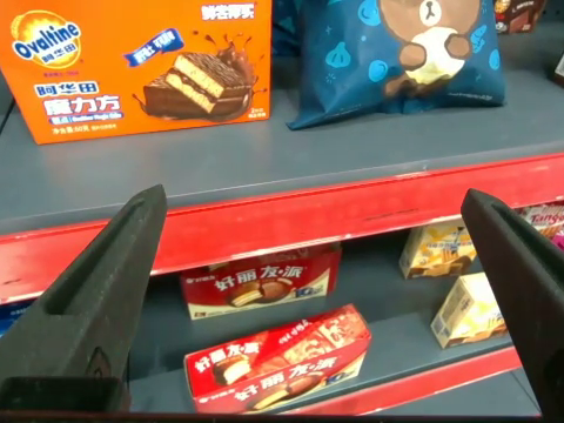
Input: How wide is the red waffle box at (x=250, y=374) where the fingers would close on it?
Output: It's about 10.3 centimeters across.
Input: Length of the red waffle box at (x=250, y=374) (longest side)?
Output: 23.6 centimeters or so.
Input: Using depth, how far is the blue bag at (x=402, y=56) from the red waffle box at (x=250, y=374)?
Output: ~39.0 centimeters
